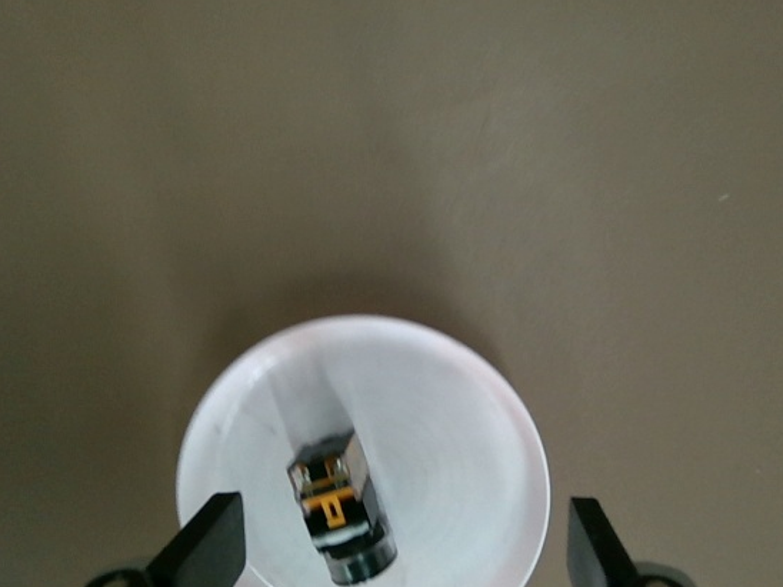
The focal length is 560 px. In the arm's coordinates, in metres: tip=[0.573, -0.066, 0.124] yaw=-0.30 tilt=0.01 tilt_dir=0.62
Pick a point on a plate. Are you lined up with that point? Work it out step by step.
Plate: pixel (449, 436)
Going straight down, the gripper lands at: (422, 404)
Error right in the picture ≈ 0.013 m
Error up in the picture ≈ -0.017 m
Picture right, in the arm's axes = (cos(yaw), sin(yaw)) = (cos(-0.30), sin(-0.30)) = (0.955, -0.296)
Picture up, in the arm's axes = (-sin(yaw), cos(yaw)) = (0.296, 0.955)
Move = error right * picture right + error up * picture up = 0.013 * (0.955, -0.296) + (-0.017) * (0.296, 0.955) = (0.007, -0.020) m
New position = tip + move = (0.573, -0.066) + (0.007, -0.020) = (0.580, -0.086) m
Distance to move = sqrt(0.007^2 + (-0.020)^2) = 0.021 m
Lined up (within 0.02 m)? 0.021 >= 0.02, so no
